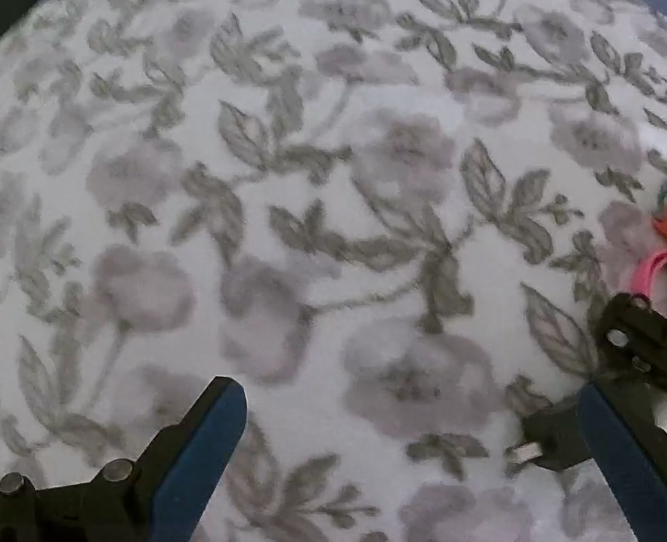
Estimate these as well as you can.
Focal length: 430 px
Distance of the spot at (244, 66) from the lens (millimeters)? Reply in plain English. Measured from the camera, the spot at (244, 66) is 264 millimeters away.
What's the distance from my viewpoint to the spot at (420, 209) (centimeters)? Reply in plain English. The distance between the lens and the spot at (420, 209) is 22.1 centimeters.
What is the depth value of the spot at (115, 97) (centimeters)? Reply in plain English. In camera coordinates, the spot at (115, 97) has a depth of 26.7 centimeters.
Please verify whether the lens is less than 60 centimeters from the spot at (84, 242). yes
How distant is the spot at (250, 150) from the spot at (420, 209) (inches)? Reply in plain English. distance from the spot at (420, 209) to the spot at (250, 150) is roughly 4.1 inches
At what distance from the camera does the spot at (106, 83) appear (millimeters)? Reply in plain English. The distance between the lens and the spot at (106, 83) is 274 millimeters.
